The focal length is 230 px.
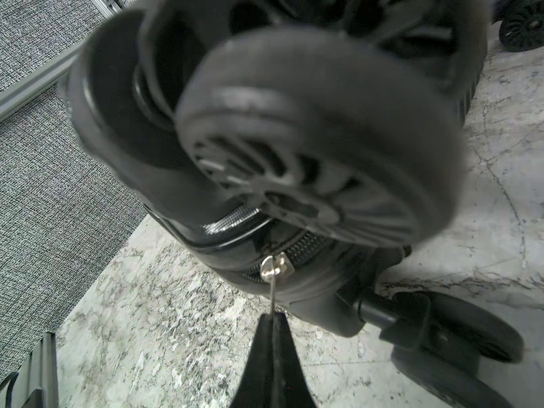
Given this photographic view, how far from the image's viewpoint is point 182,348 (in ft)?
0.968

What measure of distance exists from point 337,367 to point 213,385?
13.6cm

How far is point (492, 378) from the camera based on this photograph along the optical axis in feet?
0.437

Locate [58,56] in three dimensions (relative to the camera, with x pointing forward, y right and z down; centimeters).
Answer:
(53.8, -50.9, -32.9)

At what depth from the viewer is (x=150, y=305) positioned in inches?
15.65

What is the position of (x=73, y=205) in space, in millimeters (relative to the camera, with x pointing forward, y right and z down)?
(581, -504, 4)

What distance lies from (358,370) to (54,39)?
831 mm

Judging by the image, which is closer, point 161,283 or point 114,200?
point 161,283

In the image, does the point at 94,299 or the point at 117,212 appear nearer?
the point at 94,299

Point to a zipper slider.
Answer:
(275, 269)

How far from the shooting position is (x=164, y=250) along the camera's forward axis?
49.6 centimetres

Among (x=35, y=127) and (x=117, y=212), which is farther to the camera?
(x=117, y=212)

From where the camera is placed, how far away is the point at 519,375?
5.04 inches

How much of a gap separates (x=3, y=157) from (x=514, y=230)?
0.839 m

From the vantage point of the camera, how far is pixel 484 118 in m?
0.231

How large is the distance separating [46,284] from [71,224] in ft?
0.462

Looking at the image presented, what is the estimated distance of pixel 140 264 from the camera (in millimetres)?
526

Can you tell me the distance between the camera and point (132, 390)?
303mm
